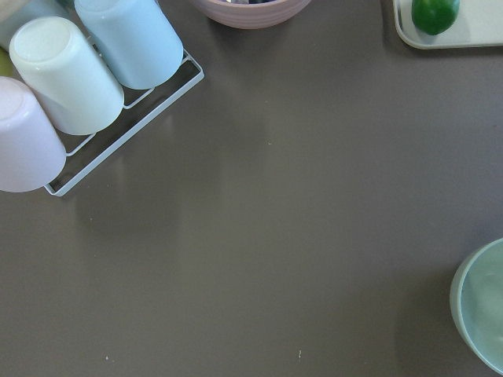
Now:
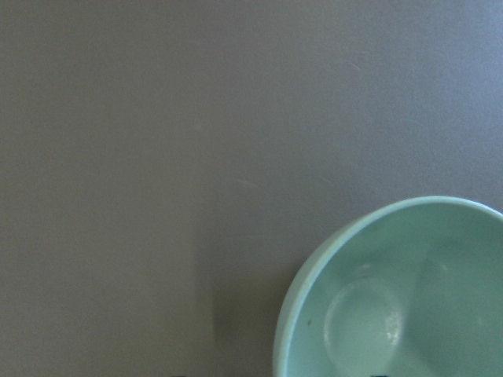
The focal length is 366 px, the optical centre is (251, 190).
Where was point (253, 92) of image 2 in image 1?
[438, 181]
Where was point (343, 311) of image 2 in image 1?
[480, 288]
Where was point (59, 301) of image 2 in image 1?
[353, 263]
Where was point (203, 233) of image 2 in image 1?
[413, 243]
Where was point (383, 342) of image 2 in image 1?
[501, 307]
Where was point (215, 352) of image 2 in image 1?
[417, 296]
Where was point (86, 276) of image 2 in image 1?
[364, 255]
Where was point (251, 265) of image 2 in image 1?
[434, 260]
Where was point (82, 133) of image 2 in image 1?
[364, 195]
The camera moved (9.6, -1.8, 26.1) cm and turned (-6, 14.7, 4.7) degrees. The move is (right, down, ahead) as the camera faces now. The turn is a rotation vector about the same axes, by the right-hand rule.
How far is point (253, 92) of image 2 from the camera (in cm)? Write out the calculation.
Match in image 1: (438, 181)
Lens distortion: small
With the camera's turn undone = (438, 181) rotated by (6, -14.7, -4.7) degrees = (330, 134)
Parallax in x = 330 - 253 = 77 px
Pixels from centre = 330 - 251 = 79 px
Depth = (focal length · move right - pixels from centre · move ahead) / parallax = (366 · 9.6 - 79 · 26.1) / 77 = (3513.6 - 2061.9) / 77 = 1451.7 / 77 = 18.9 cm
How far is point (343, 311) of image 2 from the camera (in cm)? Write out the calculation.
Match in image 1: (480, 288)
Lens distortion: small
With the camera's turn undone = (480, 288) rotated by (6, -14.7, -4.7) degrees = (367, 226)
Parallax in y = 226 - 311 = -85 px
Pixels from centre = 226 - 190 = 36 px
Depth = (focal length · move down - pixels from centre · move ahead) / parallax = (366 · (-1.8) - 36 · 26.1) / (-85) = (-658.8 - 939.6) / (-85) = -1598.4 / (-85) = 18.8 cm
